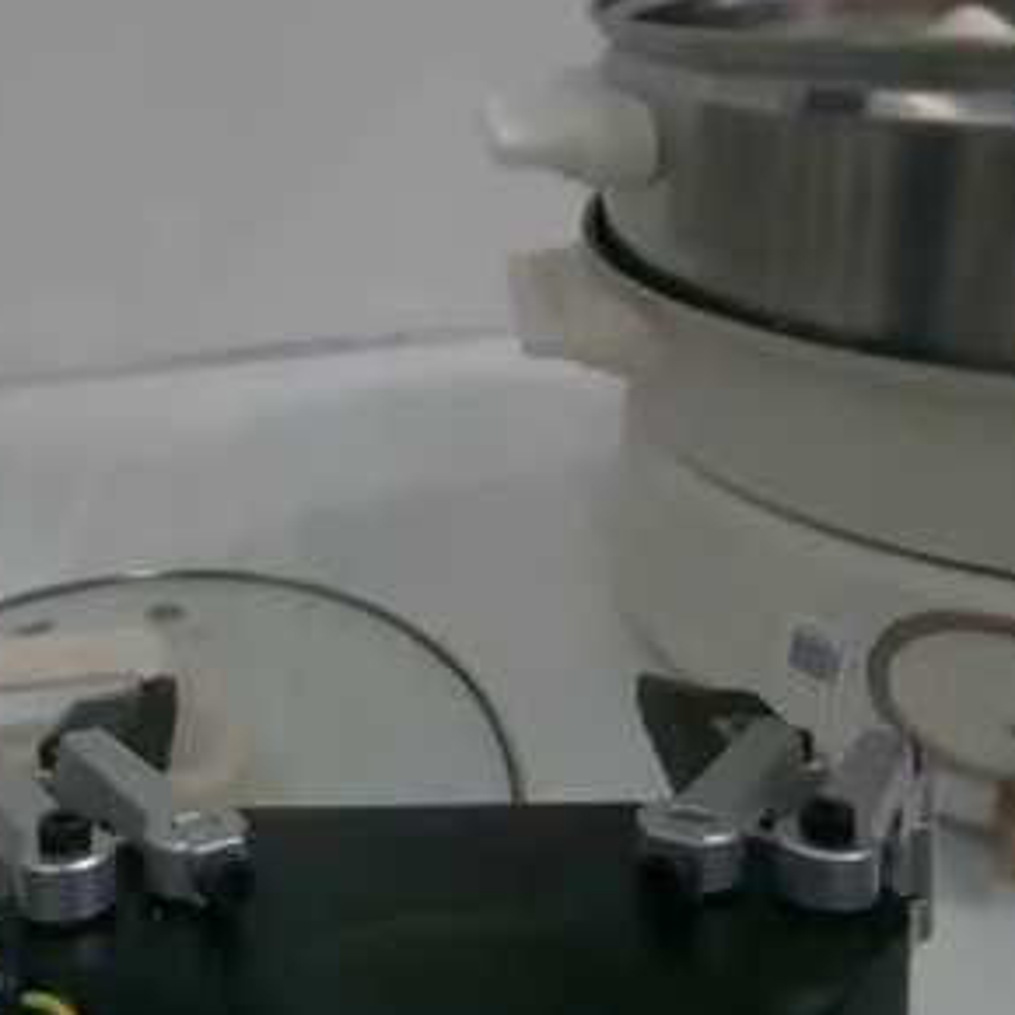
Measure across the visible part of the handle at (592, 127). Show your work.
Real size ~ 5.0 cm
Edges: (484, 127), (652, 127)
Apparent size = 652 - 484 = 168 px
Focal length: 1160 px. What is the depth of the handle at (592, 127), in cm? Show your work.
Distance from the camera = focal length * real size / apparent size = 1160 * 5.0 / 168 = 34.5 cm
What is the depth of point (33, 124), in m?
0.66
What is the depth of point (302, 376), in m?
0.68
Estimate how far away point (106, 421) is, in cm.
65.8
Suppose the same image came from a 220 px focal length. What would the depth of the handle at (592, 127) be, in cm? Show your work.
Distance from the camera = focal length * real size / apparent size = 220 * 5.0 / 168 = 6.5 cm
